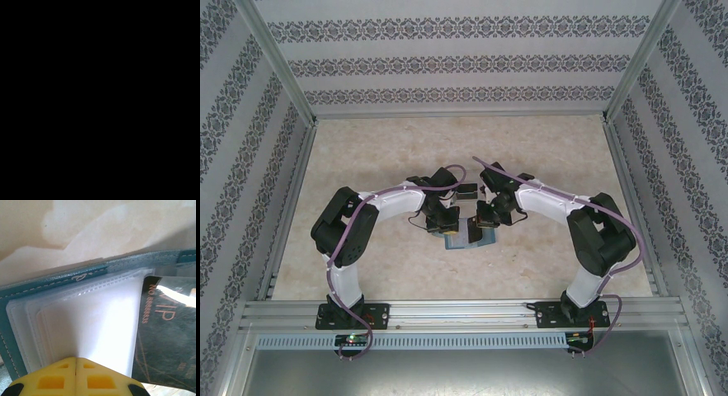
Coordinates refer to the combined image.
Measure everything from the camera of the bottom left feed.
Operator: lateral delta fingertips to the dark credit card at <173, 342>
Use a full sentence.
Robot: Compared with the fingertips, the dark credit card at <173, 342> sits off to the side by 5.9 cm right.
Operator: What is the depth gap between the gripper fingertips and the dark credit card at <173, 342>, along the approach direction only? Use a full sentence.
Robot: Along where the gripper points, the separation between its tips and the dark credit card at <173, 342> is 1.2 cm.
